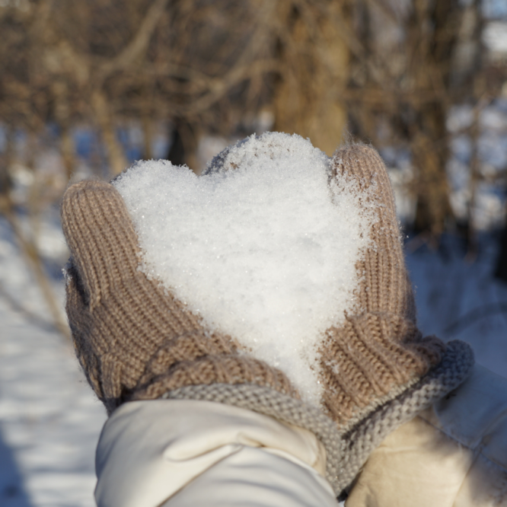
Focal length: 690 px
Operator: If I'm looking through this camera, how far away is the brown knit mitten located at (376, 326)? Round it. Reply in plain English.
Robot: The brown knit mitten located at (376, 326) appears at a camera distance of 45 cm.
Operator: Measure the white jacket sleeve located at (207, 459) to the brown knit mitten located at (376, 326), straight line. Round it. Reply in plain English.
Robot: Taking depth into account, the white jacket sleeve located at (207, 459) and the brown knit mitten located at (376, 326) are 15 cm apart.
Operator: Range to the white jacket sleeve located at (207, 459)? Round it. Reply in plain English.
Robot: The estimated depth of the white jacket sleeve located at (207, 459) from the camera is 35 cm.
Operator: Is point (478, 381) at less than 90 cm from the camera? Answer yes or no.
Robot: Yes
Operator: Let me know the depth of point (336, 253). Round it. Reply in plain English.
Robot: From where the picture was taken, point (336, 253) is about 48 cm away.
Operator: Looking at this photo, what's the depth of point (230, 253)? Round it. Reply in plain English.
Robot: The camera is separated from point (230, 253) by 46 cm.
